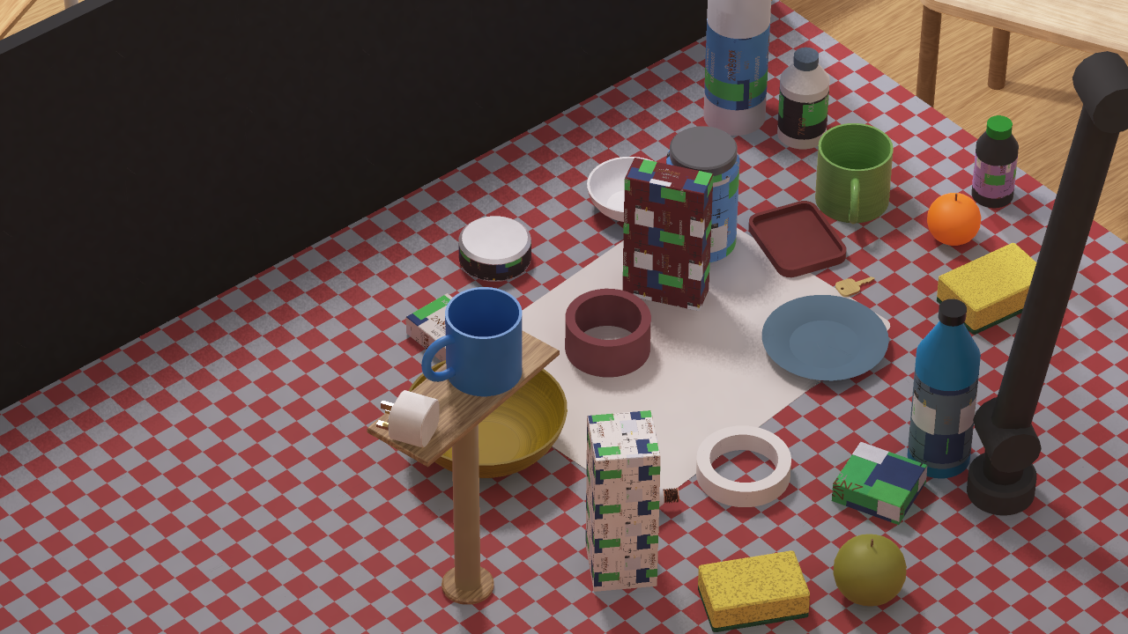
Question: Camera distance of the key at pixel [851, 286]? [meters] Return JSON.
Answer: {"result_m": 4.58}

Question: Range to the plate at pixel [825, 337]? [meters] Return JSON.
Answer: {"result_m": 4.51}

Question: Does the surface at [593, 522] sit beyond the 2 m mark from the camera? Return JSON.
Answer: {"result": true}

